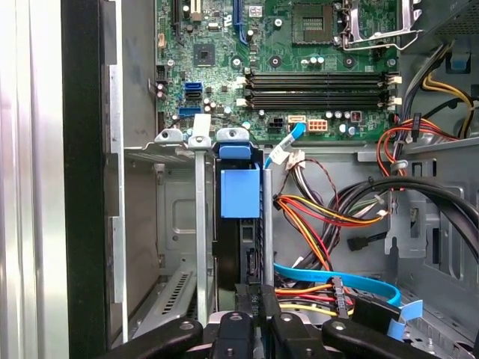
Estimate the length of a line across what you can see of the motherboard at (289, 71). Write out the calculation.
Real size ≈ 24.3 cm
Opposite edges: (156, 71), (394, 71)
Size in the image = 394 - 156 = 238 px
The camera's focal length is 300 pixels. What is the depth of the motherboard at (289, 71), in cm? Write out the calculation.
Distance = focal length · real size / size in the image = 300 · 24.3 / 238 = 30.6 cm
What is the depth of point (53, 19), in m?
0.316
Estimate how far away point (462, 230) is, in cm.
20.0
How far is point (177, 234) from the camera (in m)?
0.318
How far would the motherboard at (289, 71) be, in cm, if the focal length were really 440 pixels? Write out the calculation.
Distance = focal length · real size / size in the image = 440 · 24.3 / 238 = 44.9 cm
